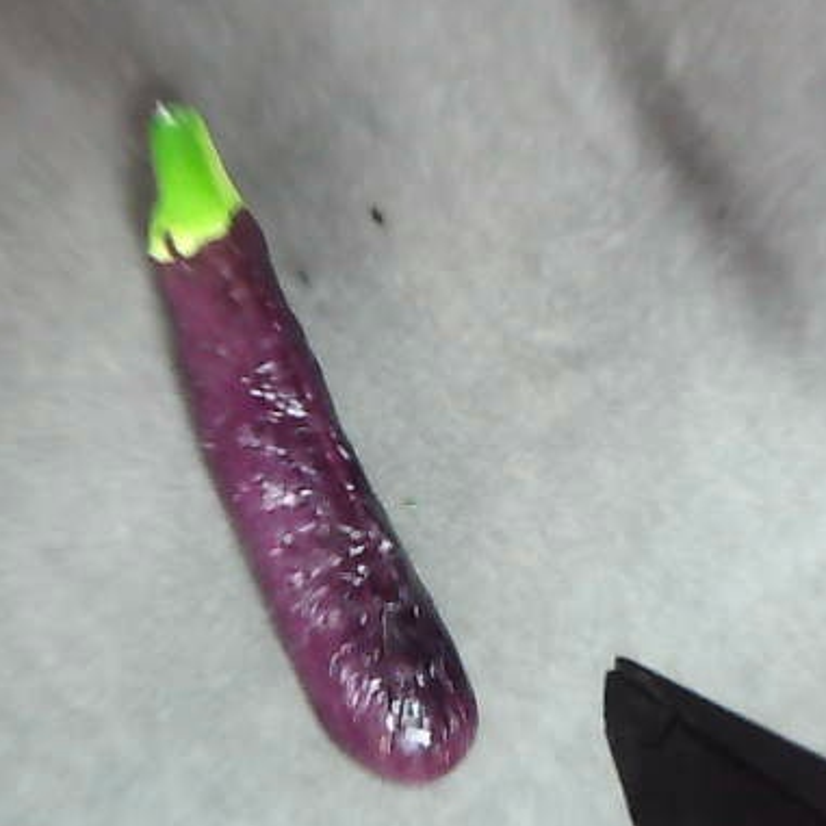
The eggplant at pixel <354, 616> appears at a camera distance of 23.6cm.
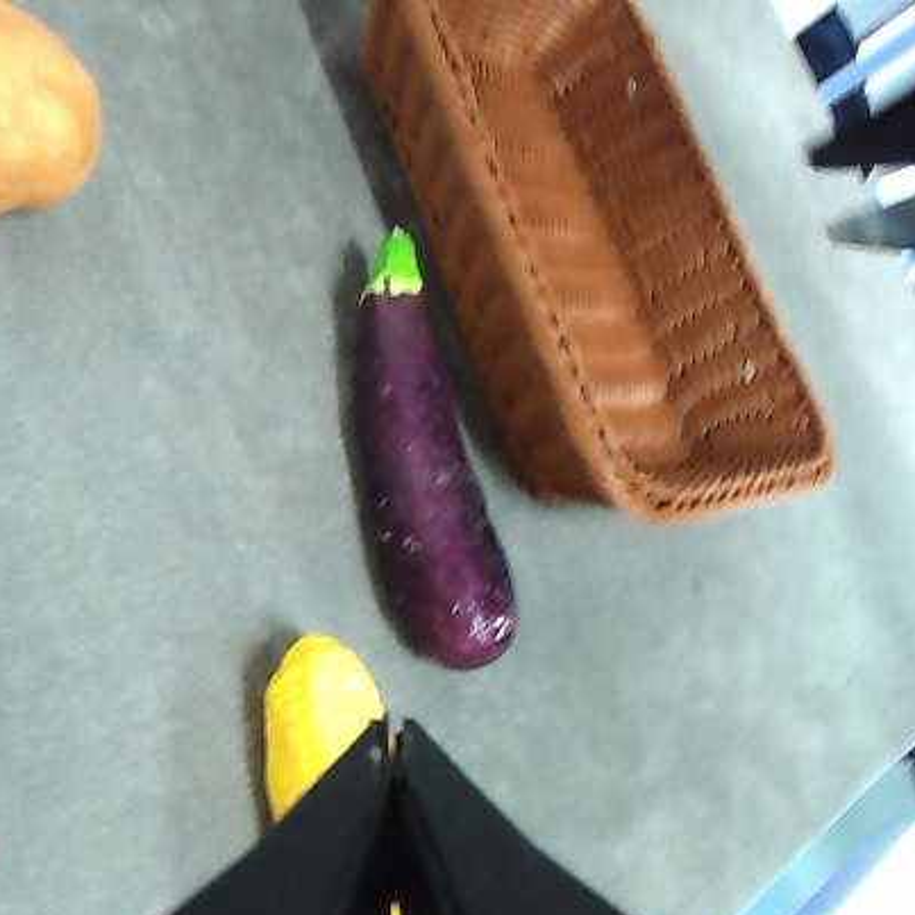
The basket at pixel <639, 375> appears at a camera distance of 51.4cm.
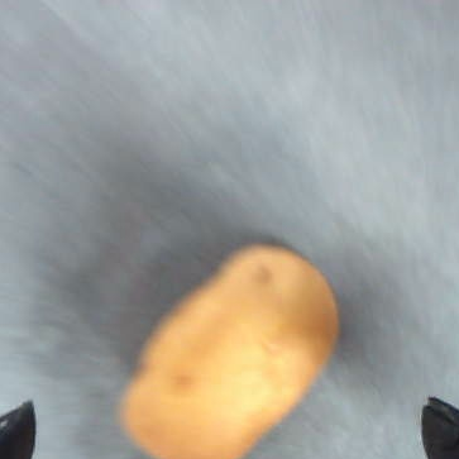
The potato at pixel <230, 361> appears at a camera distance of 20.8cm.
